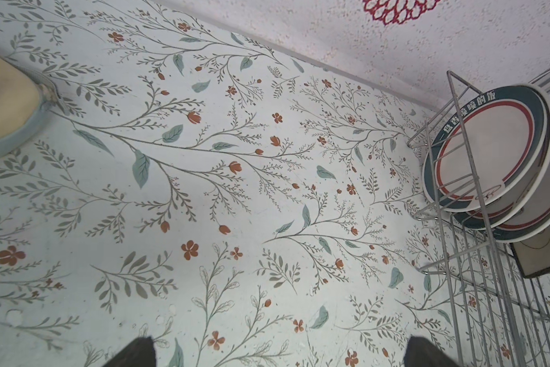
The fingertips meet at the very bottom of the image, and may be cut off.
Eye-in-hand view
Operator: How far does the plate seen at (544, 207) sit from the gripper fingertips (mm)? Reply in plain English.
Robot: approx 432 millimeters
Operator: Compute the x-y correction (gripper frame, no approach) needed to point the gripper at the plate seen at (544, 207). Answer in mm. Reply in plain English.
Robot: The gripper should go 351 millimeters to the right and 74 millimeters down.
